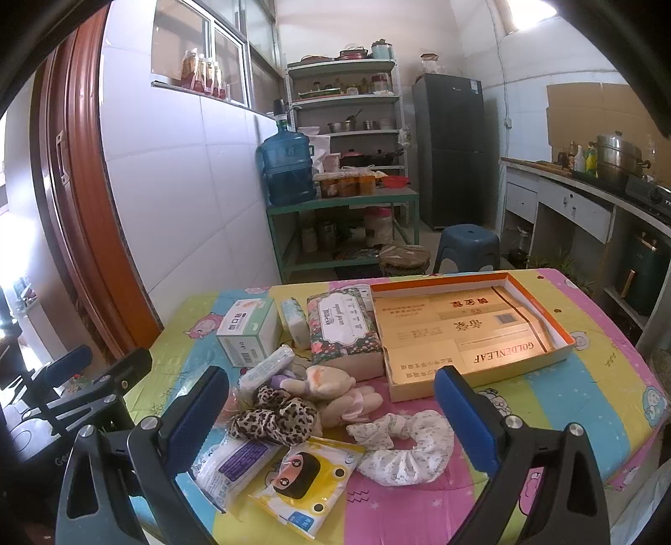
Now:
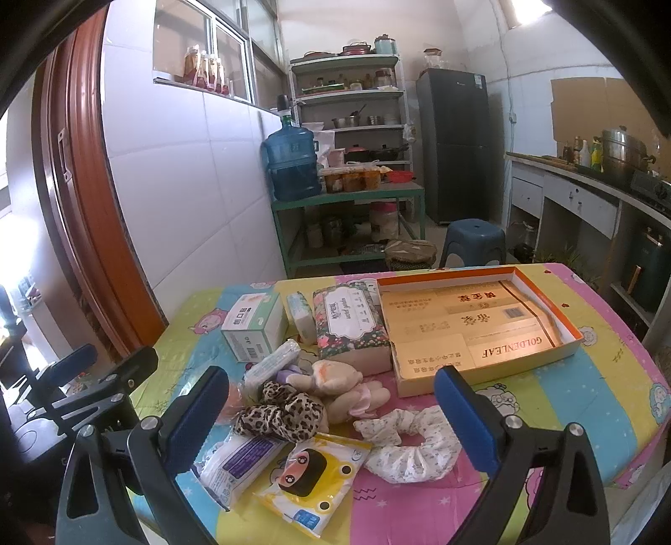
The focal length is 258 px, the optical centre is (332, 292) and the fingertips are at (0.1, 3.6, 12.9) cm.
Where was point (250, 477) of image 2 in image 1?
[245, 479]
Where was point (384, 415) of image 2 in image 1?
[377, 419]
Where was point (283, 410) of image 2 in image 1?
[277, 414]
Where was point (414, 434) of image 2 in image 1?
[406, 438]
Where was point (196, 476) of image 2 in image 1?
[192, 479]
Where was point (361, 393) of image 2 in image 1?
[354, 397]
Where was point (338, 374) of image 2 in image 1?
[332, 379]
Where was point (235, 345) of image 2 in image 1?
[230, 350]
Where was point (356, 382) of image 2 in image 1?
[349, 387]
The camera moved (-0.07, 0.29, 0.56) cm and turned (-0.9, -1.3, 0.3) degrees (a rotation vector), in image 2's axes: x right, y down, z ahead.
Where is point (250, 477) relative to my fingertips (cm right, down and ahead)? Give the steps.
Same point in image 1: (245, 479)
Lens distortion: too large to triangulate
Estimated depth: about 20.1 cm
Right of the camera: about -8.3 cm
Down from the camera: about 18.6 cm
From the fingertips = (right, down, depth) - fingertips = (-8.3, 18.6, 20.1) - (0.1, 3.6, 12.9) = (-8.4, 15.0, 7.2) cm
Between the fingers? no
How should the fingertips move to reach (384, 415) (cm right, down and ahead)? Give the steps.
Same point in image 1: (377, 419)
Lens distortion: too large to triangulate
Estimated depth: about 24.7 cm
Right of the camera: about 5.6 cm
Down from the camera: about 12.9 cm
From the fingertips = (right, down, depth) - fingertips = (5.6, 12.9, 24.7) - (0.1, 3.6, 12.9) = (5.5, 9.3, 11.8) cm
Between the fingers? no
